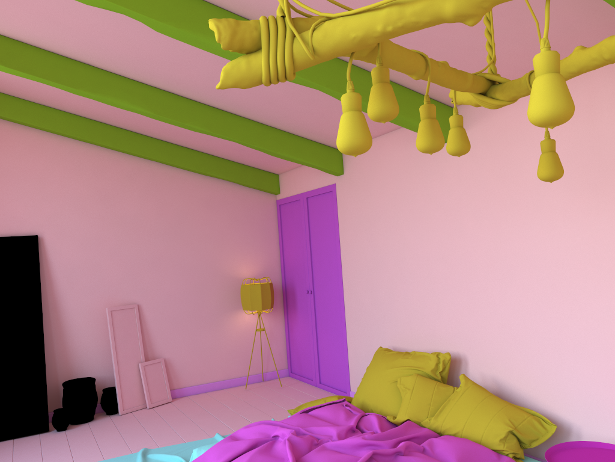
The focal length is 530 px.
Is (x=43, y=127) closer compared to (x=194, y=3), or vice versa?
(x=194, y=3)

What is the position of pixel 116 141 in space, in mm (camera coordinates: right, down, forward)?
(-2396, -1206, 6693)

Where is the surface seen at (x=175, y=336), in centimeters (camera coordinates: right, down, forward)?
(-174, 131, 703)

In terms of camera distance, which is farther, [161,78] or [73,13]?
[161,78]

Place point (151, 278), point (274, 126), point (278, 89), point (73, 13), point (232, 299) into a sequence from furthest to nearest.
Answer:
point (232, 299)
point (151, 278)
point (274, 126)
point (278, 89)
point (73, 13)

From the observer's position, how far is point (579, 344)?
3.67m

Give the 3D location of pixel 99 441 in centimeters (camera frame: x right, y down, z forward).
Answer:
(-212, 209, 544)

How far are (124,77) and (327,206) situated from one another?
2753 mm

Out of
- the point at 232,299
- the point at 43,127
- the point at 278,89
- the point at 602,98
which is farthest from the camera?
the point at 232,299

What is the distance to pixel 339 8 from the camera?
3428 mm

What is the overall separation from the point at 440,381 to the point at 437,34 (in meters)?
2.80

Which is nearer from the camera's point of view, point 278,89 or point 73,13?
point 73,13

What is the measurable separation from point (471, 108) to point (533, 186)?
35.5 inches

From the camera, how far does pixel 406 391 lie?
174 inches

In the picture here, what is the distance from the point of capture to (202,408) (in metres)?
6.39

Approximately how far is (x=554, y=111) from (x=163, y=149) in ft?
20.7

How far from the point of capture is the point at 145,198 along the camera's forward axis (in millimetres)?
6949

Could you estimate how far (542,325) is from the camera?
3927mm

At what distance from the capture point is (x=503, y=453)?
12.1 ft

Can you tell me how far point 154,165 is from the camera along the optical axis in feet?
23.1

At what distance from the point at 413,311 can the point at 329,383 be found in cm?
206

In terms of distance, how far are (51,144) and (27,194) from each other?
67 cm

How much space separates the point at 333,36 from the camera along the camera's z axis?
1437 mm
